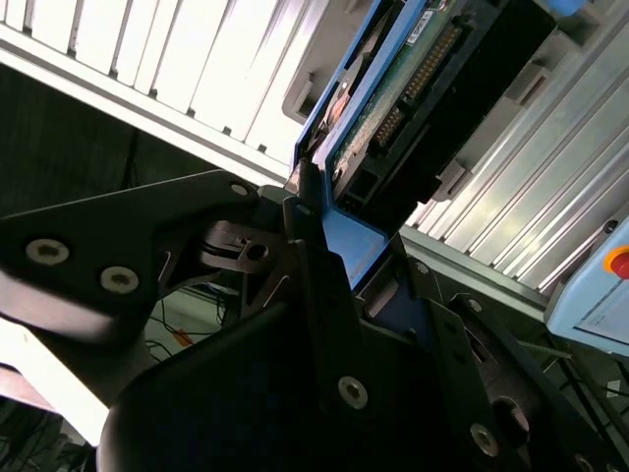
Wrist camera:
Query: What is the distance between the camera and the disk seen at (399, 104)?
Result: About 11.9 cm from the camera.
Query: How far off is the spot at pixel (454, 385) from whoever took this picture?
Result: 7.9 cm from the camera.
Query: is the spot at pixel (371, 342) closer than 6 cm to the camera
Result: No
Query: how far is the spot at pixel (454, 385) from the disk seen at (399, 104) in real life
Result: That's roughly 8.1 cm.
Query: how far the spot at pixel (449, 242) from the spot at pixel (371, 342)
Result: ~41.1 cm
